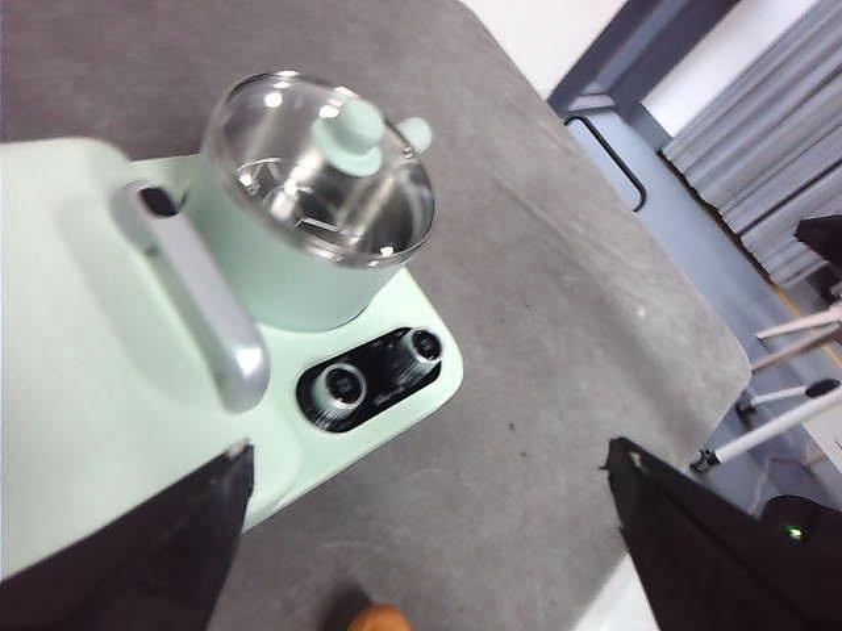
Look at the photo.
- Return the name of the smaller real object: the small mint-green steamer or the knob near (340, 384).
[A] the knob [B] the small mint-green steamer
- [A]
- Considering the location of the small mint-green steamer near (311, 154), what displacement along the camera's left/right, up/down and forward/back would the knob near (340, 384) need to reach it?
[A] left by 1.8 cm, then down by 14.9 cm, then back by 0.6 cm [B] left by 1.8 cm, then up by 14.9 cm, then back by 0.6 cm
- [B]
